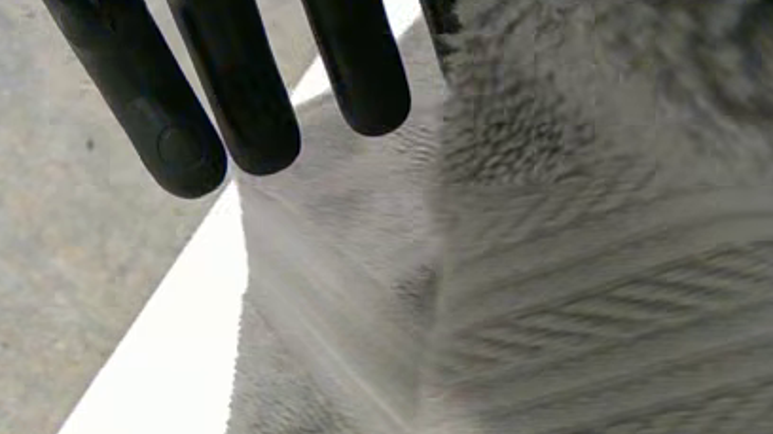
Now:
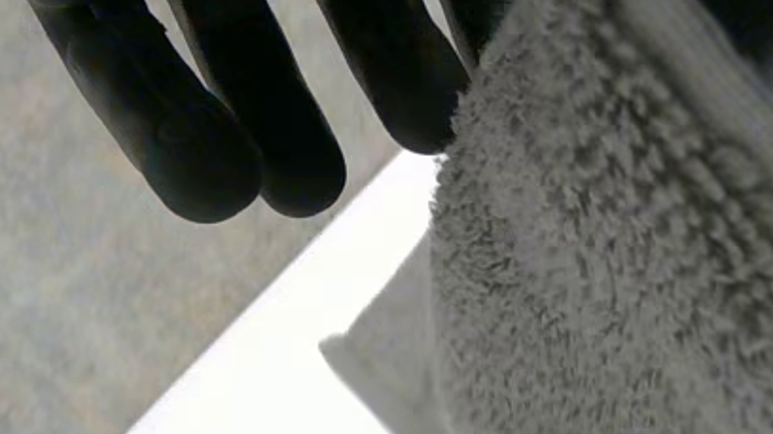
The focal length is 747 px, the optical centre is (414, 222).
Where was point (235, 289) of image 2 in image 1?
[96, 334]
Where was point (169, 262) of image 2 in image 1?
[14, 320]
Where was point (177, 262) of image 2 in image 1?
[23, 319]
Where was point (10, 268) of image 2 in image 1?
out of view
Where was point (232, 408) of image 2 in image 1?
out of view
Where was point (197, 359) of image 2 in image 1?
[69, 415]
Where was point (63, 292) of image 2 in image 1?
out of view
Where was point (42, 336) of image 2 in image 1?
out of view
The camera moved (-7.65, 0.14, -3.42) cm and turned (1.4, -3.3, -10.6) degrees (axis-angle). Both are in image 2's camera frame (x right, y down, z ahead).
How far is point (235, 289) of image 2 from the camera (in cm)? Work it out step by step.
In image 1: (96, 334)
Lens distortion: small
With the camera's turn undone = (96, 334) rotated by (-1.4, 3.3, 10.6) degrees = (128, 294)
Parallax in x = 128 - 235 = -107 px
Pixels from centre = 128 - 414 = -286 px
Depth = (focal length * move right - pixels from centre * move ahead) / parallax = (747 * (-7.65) - (-286) * (-3.42)) / (-107) = (-5714.55 - 978.12) / (-107) = -6692.67 / (-107) = 62.5 cm
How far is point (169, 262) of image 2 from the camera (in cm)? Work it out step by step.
In image 1: (14, 320)
Lens distortion: small
With the camera's turn undone = (14, 320) rotated by (-1.4, 3.3, 10.6) degrees = (54, 266)
Parallax in x = 54 - 169 = -115 px
Pixels from centre = 54 - 414 = -360 px
Depth = (focal length * move right - pixels from centre * move ahead) / parallax = (747 * (-7.65) - (-360) * (-3.42)) / (-115) = (-5714.55 - 1231.2) / (-115) = -6945.75 / (-115) = 60.4 cm
